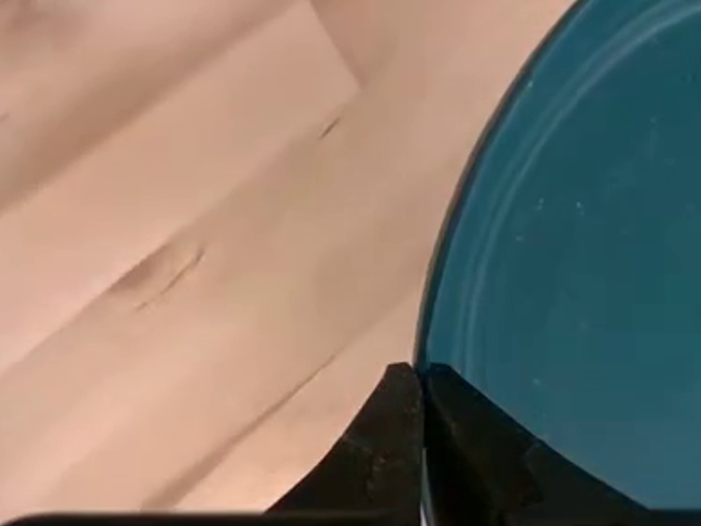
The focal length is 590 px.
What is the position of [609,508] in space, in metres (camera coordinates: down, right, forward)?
(0.024, 0.025, 0.056)

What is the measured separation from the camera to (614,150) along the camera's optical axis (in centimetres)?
12.1

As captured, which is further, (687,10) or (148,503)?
(148,503)

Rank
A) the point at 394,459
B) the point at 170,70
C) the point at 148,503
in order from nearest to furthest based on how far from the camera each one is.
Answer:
the point at 394,459 < the point at 170,70 < the point at 148,503

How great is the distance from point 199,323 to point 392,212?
3.78 inches

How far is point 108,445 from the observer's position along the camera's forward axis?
0.24 m

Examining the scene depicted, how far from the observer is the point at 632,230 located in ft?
0.42

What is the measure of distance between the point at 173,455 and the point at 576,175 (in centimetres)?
20.9

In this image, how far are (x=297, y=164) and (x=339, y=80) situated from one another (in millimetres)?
37

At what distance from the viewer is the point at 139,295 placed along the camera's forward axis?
0.23m

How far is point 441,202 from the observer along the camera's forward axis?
275mm

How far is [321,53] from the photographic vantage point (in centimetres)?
23.2

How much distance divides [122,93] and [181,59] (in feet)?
0.08

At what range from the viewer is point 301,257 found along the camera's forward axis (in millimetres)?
253

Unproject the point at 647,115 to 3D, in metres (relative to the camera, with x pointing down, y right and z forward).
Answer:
(-0.030, 0.061, 0.121)

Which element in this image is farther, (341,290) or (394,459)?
(341,290)

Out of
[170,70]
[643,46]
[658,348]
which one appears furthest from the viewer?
[170,70]

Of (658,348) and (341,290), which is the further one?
(341,290)

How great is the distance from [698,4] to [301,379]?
0.685ft

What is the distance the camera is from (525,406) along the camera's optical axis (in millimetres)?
127

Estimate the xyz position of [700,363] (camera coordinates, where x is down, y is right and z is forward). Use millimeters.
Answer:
(24, 85, 140)

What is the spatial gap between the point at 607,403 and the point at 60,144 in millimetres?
187

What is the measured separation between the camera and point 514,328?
0.403 feet
